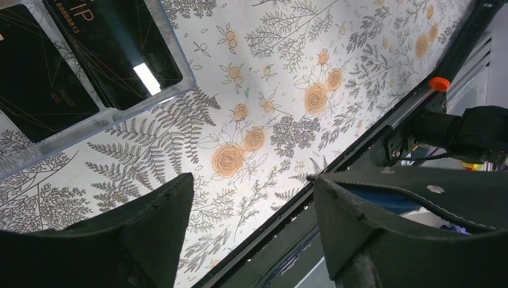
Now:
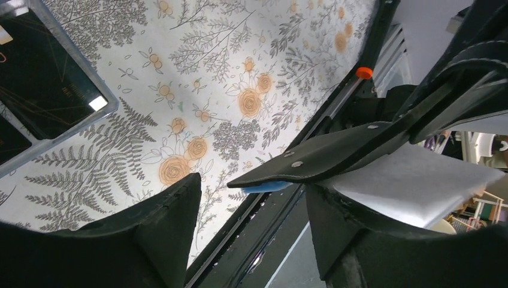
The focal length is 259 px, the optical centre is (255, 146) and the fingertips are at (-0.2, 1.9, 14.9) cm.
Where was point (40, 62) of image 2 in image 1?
[124, 25]
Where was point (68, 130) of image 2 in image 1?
[139, 103]
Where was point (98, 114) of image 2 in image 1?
[171, 91]
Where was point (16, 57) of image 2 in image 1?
[102, 16]
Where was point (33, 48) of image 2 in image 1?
[121, 8]
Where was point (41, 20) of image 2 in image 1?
out of view
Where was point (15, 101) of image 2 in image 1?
[95, 65]
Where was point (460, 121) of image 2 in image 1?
out of view
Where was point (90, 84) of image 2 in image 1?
[168, 56]
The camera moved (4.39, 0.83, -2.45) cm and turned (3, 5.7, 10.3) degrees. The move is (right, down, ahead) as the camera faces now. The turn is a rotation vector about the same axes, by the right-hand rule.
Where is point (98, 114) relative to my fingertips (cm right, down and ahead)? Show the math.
In image 1: (171, 91)
Lens distortion: small
With the camera's turn undone = (171, 91) rotated by (-3, -5.7, -10.3) degrees = (135, 122)
Disparity in x = 135 - 98 = 37 px
Pixels from centre = 135 - 255 = -120 px
Depth = (focal length · move right - pixels from centre · move ahead) / disparity = (259 · 4.39 - (-120) · (-2.45)) / 37 = (1137.01 - 294) / 37 = 843.01 / 37 = 22.8 cm
Right of the camera = (x - centre x) · depth / focal length = (98 - 255) · 22.8 / 259 = -13.8 cm
Down from the camera = (y - centre y) · depth / focal length = (114 - 146) · 22.8 / 259 = -2.8 cm
Offset = (right, down, depth) - fingertips = (-13.8, -2.8, 22.8) - (-0.2, 1.9, 14.9) = (-13.6, -4.7, 7.9) cm
Between the fingers? no
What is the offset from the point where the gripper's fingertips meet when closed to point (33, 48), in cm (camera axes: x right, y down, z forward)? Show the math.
In image 1: (121, 8)
Lens distortion: small
With the camera's turn undone = (121, 8) rotated by (-3, -5.7, -10.3) degrees = (68, 46)
Disparity in x = 68 - 33 = 35 px
Pixels from centre = 68 - 255 = -187 px
Depth = (focal length · move right - pixels from centre · move ahead) / disparity = (259 · 4.39 - (-187) · (-2.45)) / 35 = (1137.01 - 458.15) / 35 = 678.86 / 35 = 19.4 cm
Right of the camera ≈ -16.8 cm
Down from the camera ≈ -7.5 cm
Offset = (right, down, depth) - fingertips = (-16.8, -7.5, 19.4) - (-0.2, 1.9, 14.9) = (-16.6, -9.4, 4.5) cm
Between the fingers? no
